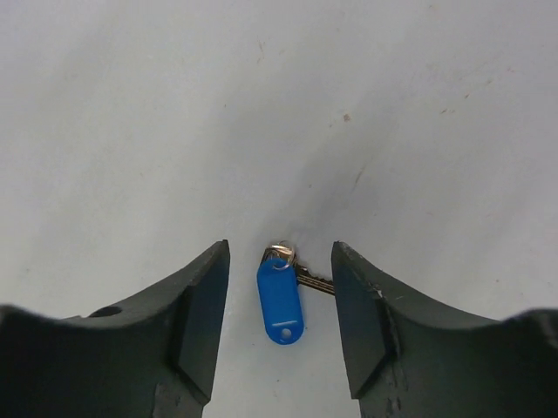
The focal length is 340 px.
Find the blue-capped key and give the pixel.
(281,300)

